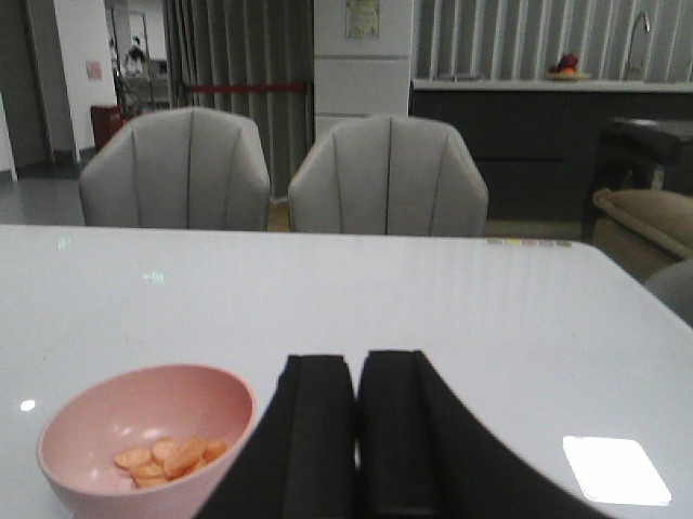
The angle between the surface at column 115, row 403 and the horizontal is 60 deg.
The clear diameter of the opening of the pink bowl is 12 cm.
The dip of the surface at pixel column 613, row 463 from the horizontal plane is 1 deg.
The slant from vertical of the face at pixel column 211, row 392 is 22 deg.
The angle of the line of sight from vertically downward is 70 deg.
